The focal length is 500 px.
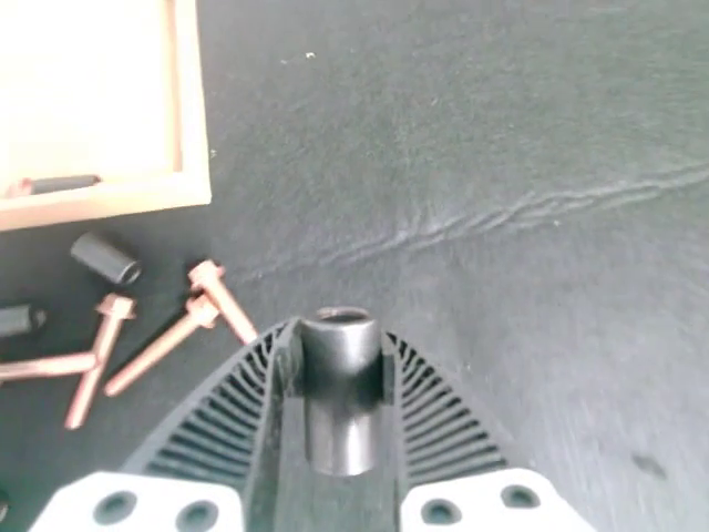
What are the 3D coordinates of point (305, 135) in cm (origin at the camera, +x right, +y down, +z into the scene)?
(-2.7, -7.7, 31.4)

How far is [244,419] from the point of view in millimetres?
96

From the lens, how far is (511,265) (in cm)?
29.6

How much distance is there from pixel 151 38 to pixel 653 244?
330mm

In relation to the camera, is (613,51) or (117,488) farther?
(613,51)

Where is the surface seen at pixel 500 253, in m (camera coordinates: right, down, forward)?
(0.089, -0.003, 0.298)

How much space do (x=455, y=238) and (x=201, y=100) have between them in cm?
18.2

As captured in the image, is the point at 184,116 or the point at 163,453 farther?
the point at 184,116

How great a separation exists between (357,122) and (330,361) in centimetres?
22.3

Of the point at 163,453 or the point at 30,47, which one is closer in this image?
the point at 163,453

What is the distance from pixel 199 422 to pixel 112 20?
0.315 metres

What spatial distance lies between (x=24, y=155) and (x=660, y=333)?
0.390m

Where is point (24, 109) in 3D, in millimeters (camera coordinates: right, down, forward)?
(-201, -93, 313)

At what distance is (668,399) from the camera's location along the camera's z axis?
0.281 metres

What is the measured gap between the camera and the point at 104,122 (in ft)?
1.014

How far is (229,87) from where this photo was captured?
1.055ft

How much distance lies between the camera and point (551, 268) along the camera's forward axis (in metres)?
0.295

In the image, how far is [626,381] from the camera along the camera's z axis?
283 mm

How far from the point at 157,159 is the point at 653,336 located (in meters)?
0.308

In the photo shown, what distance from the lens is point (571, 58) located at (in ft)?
1.043

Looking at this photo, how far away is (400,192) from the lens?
306mm
